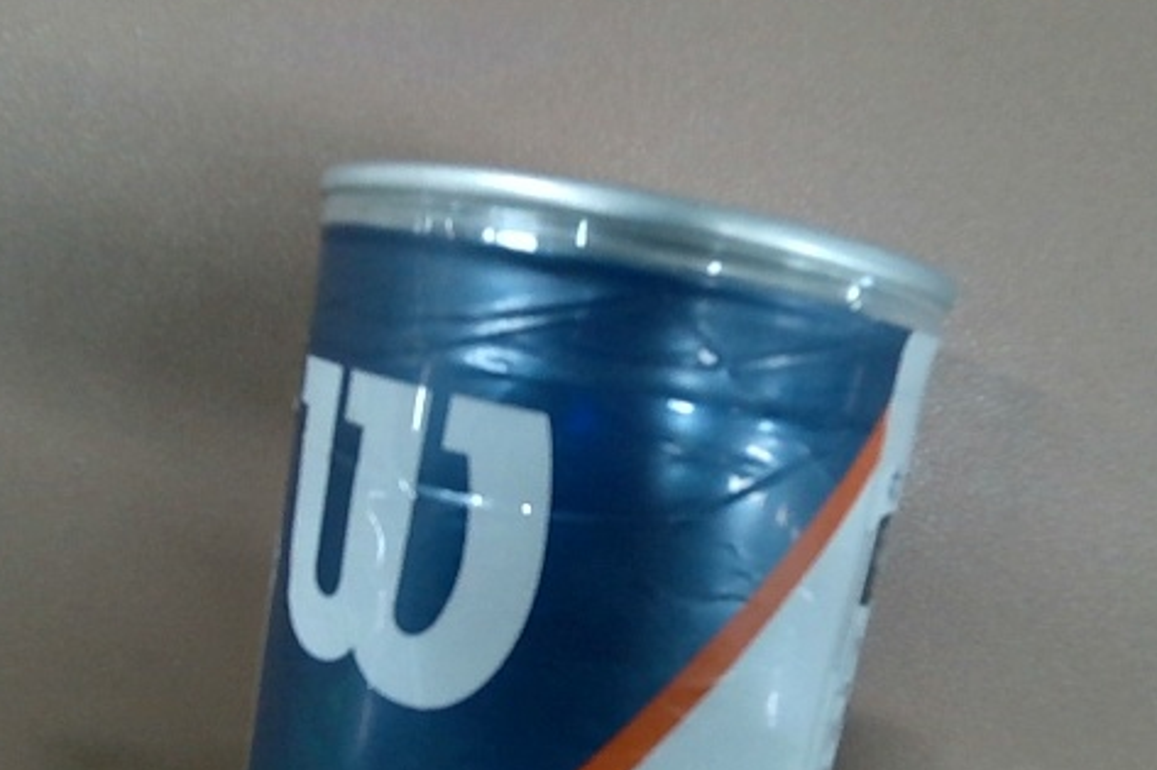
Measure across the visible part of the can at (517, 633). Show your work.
Physical size ~ 6.8 cm
Edges: (271, 601), (851, 677)
Apparent size = sqrt((851 - 271)**2 + (677 - 601)**2) = 585 px
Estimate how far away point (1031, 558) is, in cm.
15.7
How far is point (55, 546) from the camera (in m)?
0.159
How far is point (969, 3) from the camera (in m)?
0.144
